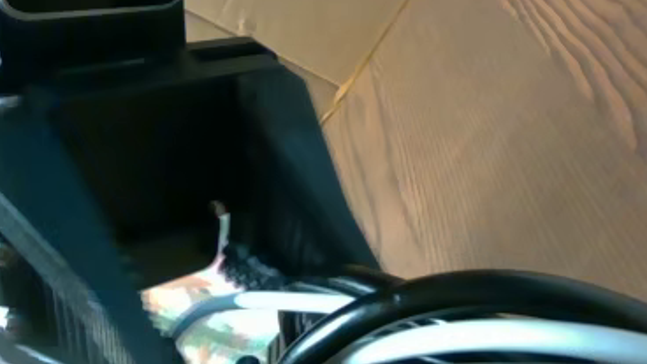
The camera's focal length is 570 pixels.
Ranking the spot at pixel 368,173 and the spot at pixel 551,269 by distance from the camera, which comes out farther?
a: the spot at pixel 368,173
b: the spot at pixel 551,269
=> a
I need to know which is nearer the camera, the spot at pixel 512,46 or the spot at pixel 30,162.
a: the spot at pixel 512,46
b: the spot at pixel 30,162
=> b
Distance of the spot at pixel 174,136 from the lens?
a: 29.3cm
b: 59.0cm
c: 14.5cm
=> c
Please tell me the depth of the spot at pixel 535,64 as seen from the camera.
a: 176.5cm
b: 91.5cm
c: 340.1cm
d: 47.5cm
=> d
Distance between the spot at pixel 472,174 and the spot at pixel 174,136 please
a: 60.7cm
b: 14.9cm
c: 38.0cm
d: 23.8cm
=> c
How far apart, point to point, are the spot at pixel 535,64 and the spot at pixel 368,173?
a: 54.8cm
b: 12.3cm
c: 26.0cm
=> c
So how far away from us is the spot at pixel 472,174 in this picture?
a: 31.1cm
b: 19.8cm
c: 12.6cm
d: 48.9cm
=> d
